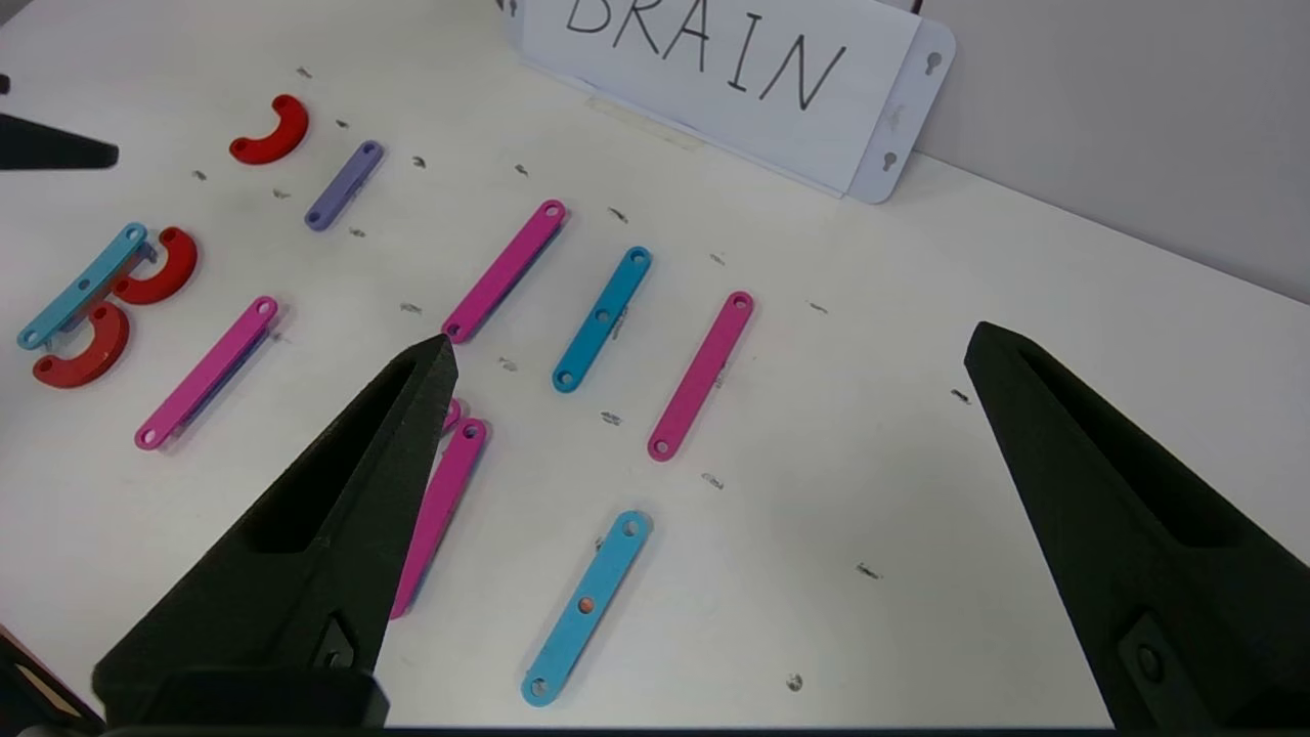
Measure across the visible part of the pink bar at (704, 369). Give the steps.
Real size ≈ 13.0 cm
Endpoints: (655, 460), (746, 293)
Size in the image = √((746 − 655)² + (460 − 293)²) = 190 px
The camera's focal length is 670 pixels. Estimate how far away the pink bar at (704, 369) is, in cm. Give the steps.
Depth = focal length × real size / size in the image = 670 × 13.0 / 190 = 45.8 cm
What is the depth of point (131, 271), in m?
0.508
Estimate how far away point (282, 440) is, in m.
0.447
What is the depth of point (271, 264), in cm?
50.2
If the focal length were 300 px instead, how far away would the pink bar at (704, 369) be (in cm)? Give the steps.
Depth = focal length × real size / size in the image = 300 × 13.0 / 190 = 20.5 cm
